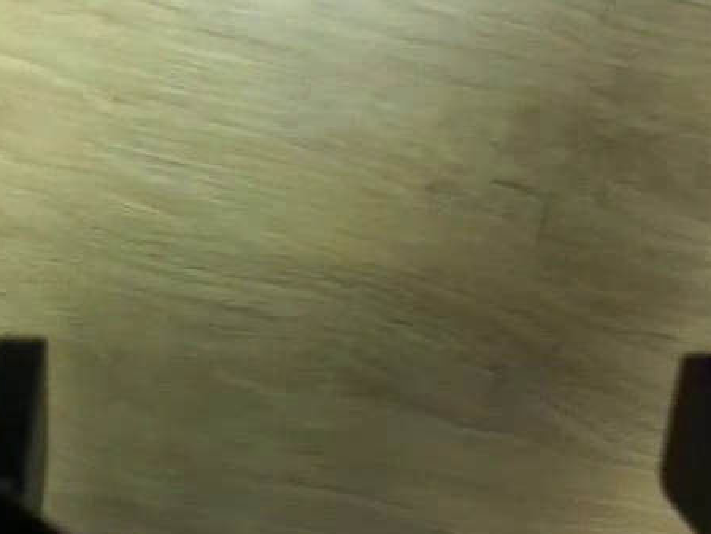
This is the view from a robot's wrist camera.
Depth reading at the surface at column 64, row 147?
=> 369 millimeters
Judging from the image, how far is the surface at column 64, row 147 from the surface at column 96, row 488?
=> 123 millimeters
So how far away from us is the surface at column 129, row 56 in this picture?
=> 363 millimeters
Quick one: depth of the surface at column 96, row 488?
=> 402 millimeters
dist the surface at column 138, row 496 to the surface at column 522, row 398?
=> 135 millimeters
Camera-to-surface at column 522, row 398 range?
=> 404 millimeters
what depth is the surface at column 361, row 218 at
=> 384 millimeters
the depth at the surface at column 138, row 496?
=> 404 millimeters
